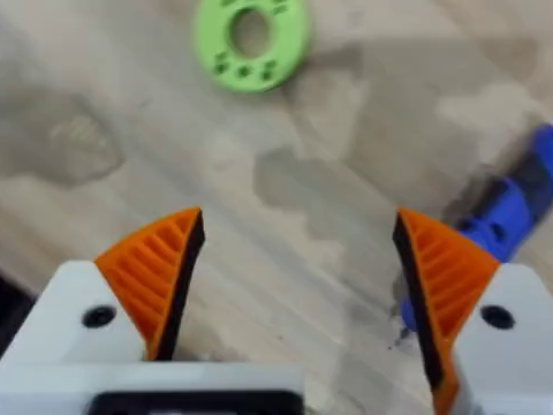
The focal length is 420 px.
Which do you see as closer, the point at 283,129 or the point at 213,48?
the point at 213,48

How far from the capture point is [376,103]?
1.146 feet

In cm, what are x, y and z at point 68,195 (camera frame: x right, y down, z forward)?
(-20.2, -1.2, 41.6)

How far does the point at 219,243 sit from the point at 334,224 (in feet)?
0.371

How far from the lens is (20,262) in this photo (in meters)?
0.448

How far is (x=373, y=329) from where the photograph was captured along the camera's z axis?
0.420 meters

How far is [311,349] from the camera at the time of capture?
437mm

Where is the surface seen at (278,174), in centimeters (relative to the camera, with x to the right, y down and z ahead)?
(0.2, -3.0, 38.1)

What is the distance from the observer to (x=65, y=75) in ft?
1.238

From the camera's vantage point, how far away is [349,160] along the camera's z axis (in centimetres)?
36.8

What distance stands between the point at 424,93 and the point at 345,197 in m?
0.110

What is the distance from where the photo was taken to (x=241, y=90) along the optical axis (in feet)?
1.122

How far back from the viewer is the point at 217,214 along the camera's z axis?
0.402 metres

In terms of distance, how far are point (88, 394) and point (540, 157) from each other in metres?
0.336

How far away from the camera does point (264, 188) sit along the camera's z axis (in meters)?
0.387

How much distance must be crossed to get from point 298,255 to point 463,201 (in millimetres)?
156

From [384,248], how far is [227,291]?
161mm

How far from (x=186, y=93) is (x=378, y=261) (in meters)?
0.232

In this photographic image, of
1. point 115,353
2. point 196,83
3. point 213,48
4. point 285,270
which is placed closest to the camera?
point 115,353

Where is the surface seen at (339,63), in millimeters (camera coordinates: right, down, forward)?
(52, -118, 343)

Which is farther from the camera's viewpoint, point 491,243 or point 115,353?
point 491,243

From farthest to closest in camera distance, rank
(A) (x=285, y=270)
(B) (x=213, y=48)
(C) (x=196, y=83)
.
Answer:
(A) (x=285, y=270)
(C) (x=196, y=83)
(B) (x=213, y=48)

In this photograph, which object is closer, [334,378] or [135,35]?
[135,35]
